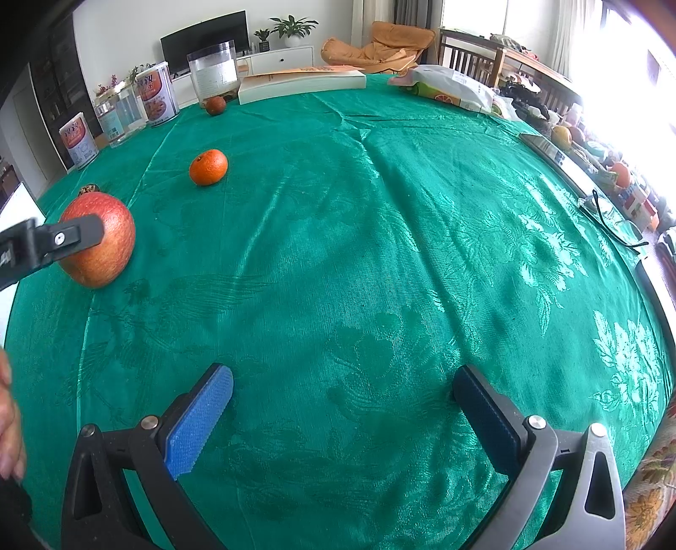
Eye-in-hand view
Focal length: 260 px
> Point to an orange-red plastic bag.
Not visible.
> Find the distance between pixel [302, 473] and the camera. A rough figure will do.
9 cm.
